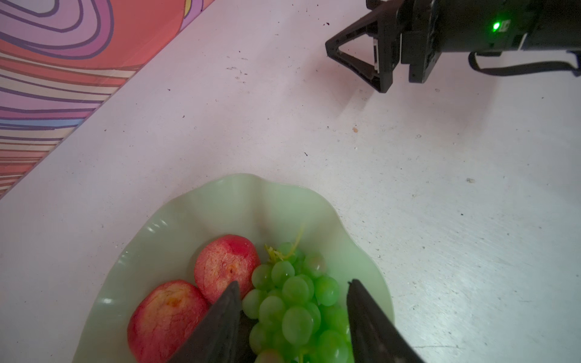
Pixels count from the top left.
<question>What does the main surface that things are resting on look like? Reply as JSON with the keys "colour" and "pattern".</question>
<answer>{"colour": "pale pinkish white", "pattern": "plain"}</answer>
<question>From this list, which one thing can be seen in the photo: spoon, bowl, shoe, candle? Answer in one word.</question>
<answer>Bowl</answer>
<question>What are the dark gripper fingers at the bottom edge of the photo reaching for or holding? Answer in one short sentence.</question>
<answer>The fingers are around a bunch of green grapes, though it isn't clear whether they are gripping it.</answer>
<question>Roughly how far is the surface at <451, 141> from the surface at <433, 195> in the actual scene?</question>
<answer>74 mm.</answer>
